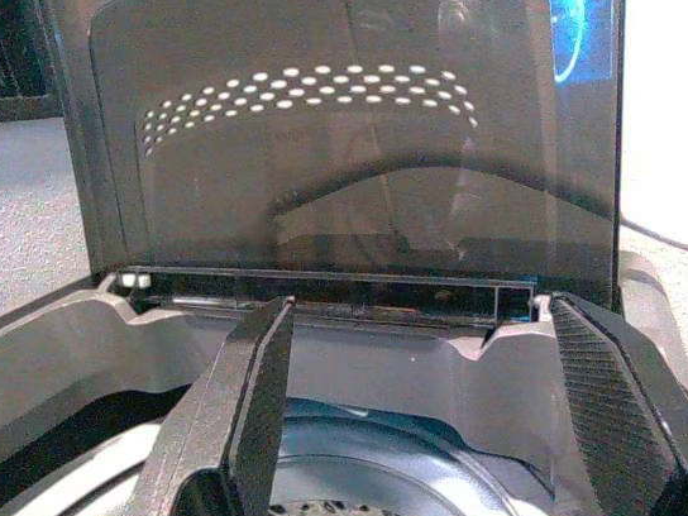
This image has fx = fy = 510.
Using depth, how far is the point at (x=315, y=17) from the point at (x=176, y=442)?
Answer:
29.5 centimetres.
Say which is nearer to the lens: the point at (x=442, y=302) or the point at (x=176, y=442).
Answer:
The point at (x=176, y=442).
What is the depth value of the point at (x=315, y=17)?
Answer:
31.2 centimetres.
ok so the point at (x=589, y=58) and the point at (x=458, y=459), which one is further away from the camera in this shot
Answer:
The point at (x=458, y=459).
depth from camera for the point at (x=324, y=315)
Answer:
34.3 centimetres.
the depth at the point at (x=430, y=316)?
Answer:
31.8 centimetres.
